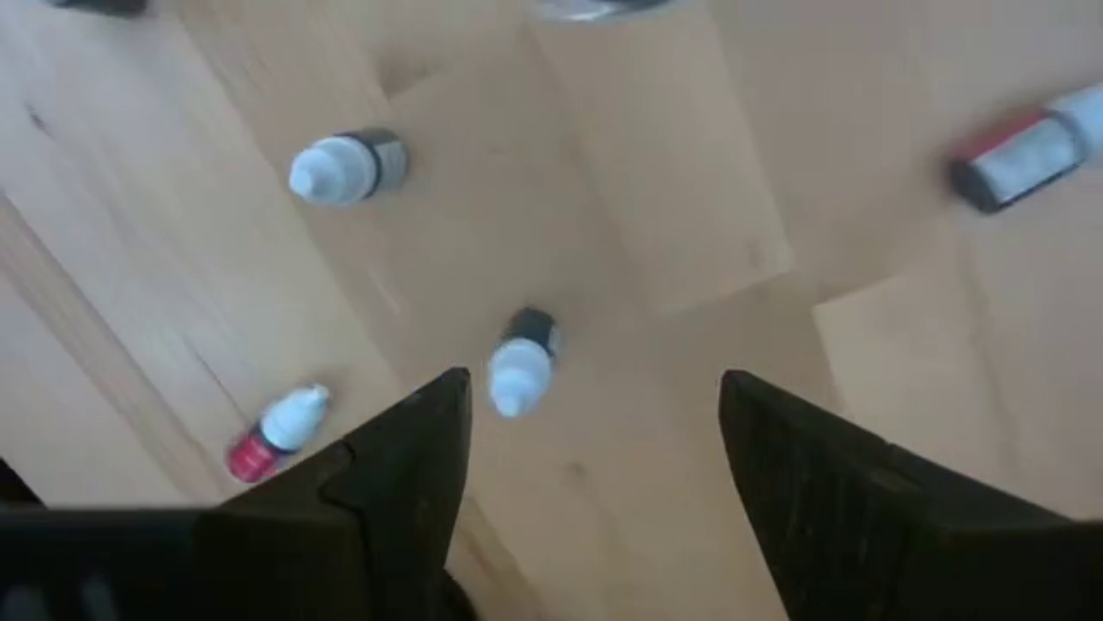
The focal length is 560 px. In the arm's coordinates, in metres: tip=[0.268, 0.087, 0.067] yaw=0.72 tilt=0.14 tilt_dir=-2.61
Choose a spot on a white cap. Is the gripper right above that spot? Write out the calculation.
White cap: pixel (293, 414)
Where the gripper would land: (615, 288)
Error right in the picture ≈ -0.110 m
Error up in the picture ≈ -0.047 m
Picture right, in the arm's axes = (cos(yaw), sin(yaw)) = (cos(0.72), sin(0.72)) = (0.752, 0.659)
Picture up, in the arm's axes = (-sin(yaw), cos(yaw)) = (-0.659, 0.752)
Move = error right × picture right + error up × picture up = -0.110 × (0.752, 0.659) + (-0.047) × (-0.659, 0.752) = (-0.052, -0.108) m
Goal = tip + move = (0.268, 0.087) + (-0.052, -0.108) = (0.216, -0.021) m
Distance to move = √((-0.052)² + (-0.108)²) = 0.120 m
Lined up (within 0.02 m)? 0.120 ≥ 0.02, so no
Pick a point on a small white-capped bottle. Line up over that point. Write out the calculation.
Small white-capped bottle: pixel (523, 363)
Where the gripper would land: (615, 288)
Error right in the picture ≈ -0.024 m
Error up in the picture ≈ -0.012 m
Picture right, in the arm's axes = (cos(yaw), sin(yaw)) = (cos(0.72), sin(0.72)) = (0.752, 0.659)
Picture up, in the arm's axes = (-sin(yaw), cos(yaw)) = (-0.659, 0.752)
Move = error right × picture right + error up × picture up = -0.024 × (0.752, 0.659) + (-0.012) × (-0.659, 0.752) = (-0.010, -0.025) m
Goal = tip + move = (0.268, 0.087) + (-0.010, -0.025) = (0.258, 0.062) m
Distance to move = √((-0.010)² + (-0.025)²) = 0.027 m
Lined up before moving (within 0.02 m)? 0.027 ≥ 0.02, so no
